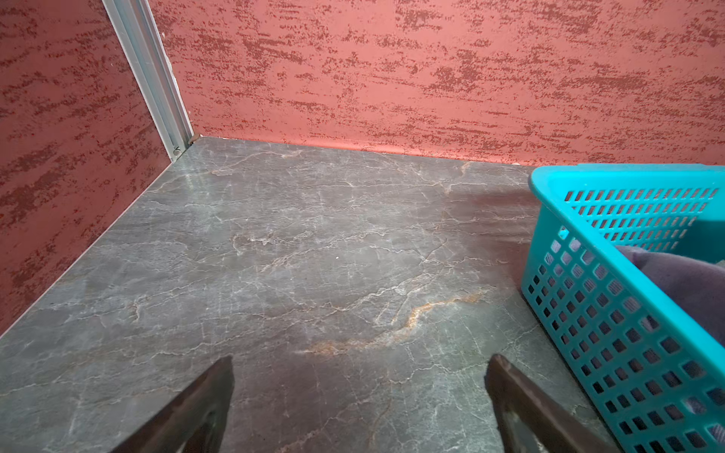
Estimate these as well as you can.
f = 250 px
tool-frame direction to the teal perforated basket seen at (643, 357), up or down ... down
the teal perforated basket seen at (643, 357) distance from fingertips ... 16 centimeters
